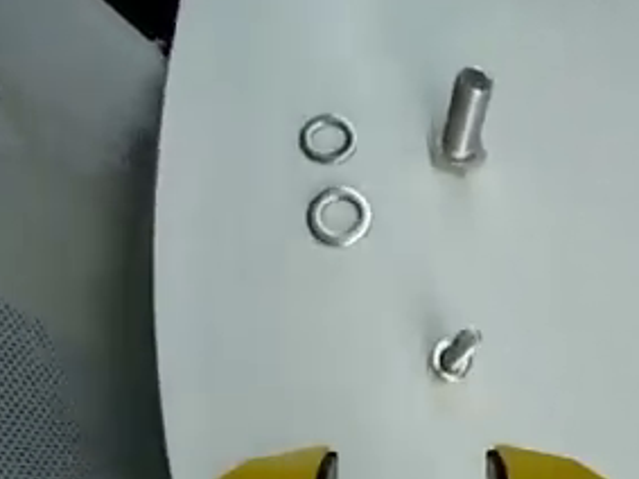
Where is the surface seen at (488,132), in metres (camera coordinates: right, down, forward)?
(0.106, -0.069, 0.283)

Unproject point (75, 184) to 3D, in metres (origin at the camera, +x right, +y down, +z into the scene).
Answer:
(-0.152, -0.034, 0.268)

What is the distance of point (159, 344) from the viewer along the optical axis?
9.78 inches

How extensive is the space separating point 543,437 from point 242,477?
17.9cm

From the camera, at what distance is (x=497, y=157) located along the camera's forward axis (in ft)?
0.901

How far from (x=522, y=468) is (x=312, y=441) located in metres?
0.149

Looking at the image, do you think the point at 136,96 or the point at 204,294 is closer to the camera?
the point at 204,294

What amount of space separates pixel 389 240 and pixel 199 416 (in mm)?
139

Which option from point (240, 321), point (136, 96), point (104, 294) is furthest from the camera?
point (136, 96)

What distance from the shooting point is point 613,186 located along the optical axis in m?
0.259

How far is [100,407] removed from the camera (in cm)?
24.4

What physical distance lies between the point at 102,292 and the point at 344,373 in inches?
6.12

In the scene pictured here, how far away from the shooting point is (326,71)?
316mm

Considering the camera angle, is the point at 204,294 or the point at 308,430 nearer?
the point at 308,430

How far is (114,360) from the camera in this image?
26.4 centimetres

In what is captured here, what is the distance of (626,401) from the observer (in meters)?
0.206

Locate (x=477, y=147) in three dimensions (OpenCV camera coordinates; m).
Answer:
(0.090, -0.053, 0.260)

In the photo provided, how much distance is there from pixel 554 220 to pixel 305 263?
0.145 meters

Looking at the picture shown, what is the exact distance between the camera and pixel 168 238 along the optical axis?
275mm

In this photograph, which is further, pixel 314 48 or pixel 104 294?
pixel 314 48

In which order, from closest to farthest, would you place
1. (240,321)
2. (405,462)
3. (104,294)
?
(405,462)
(240,321)
(104,294)

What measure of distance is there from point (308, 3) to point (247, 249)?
0.214m

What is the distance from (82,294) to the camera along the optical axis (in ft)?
0.847
